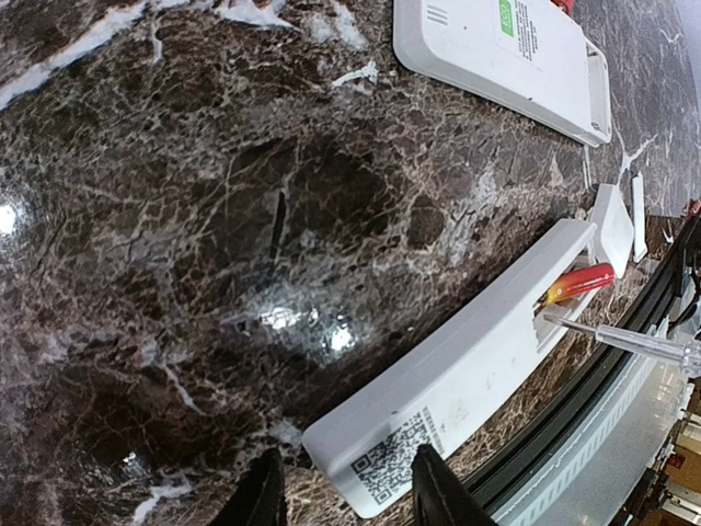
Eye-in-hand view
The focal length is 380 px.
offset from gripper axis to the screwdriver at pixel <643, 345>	right: 101 millimeters, up: 22 millimeters
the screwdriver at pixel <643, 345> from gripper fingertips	104 millimeters
